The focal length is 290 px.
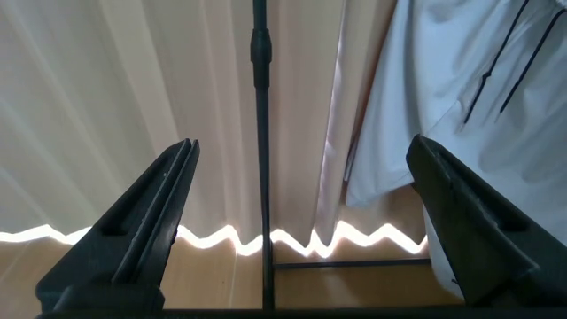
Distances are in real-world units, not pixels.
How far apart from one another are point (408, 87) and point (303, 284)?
0.790 meters

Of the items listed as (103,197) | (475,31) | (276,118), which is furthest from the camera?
(103,197)

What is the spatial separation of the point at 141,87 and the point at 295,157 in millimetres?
456

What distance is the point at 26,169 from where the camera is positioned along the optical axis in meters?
0.905

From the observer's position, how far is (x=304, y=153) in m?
0.859

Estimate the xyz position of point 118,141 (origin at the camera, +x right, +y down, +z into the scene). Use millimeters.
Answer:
(-471, -58, 836)

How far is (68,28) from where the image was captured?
62.9 cm

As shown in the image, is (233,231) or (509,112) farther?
(233,231)

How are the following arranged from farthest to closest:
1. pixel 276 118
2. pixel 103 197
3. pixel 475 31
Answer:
pixel 103 197 > pixel 276 118 > pixel 475 31

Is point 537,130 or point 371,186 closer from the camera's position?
point 537,130

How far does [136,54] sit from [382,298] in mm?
1101

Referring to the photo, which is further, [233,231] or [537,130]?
[233,231]

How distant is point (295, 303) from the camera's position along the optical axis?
102.6 cm

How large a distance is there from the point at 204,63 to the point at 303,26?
0.805 feet

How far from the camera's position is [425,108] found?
664 mm

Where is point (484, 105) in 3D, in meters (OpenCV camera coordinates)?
(0.438, -0.119, 0.611)

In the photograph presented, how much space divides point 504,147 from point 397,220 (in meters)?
0.531

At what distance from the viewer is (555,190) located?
574 mm

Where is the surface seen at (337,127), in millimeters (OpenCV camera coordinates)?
(154, -90, 769)

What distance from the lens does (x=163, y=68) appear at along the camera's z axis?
68.7cm

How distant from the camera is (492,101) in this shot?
1.957 ft

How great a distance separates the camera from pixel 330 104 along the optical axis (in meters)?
0.737

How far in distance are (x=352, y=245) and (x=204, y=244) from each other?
0.614 m
